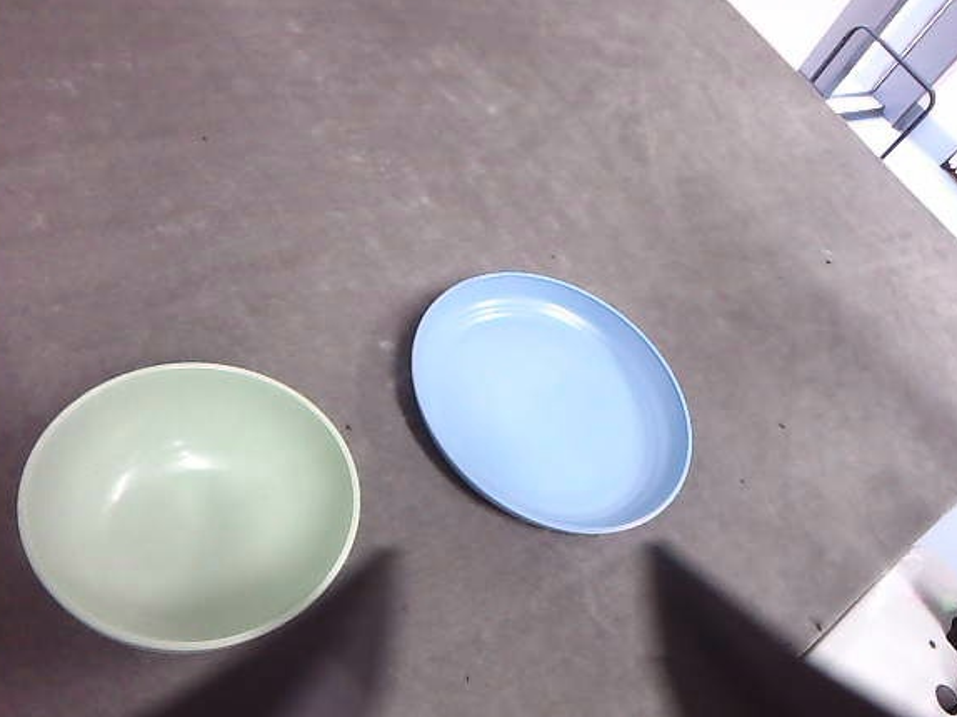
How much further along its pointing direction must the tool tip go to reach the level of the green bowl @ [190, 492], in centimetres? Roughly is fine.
approximately 23 centimetres

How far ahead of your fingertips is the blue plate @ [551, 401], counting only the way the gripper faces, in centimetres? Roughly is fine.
approximately 37 centimetres

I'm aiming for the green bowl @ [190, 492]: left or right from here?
left

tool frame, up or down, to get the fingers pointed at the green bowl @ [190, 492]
down

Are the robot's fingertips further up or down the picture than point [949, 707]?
up

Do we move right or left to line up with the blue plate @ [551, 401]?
right

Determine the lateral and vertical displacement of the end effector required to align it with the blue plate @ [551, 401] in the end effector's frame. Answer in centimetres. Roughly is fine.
2 centimetres right / 12 centimetres down

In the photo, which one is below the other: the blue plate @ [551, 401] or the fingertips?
the fingertips

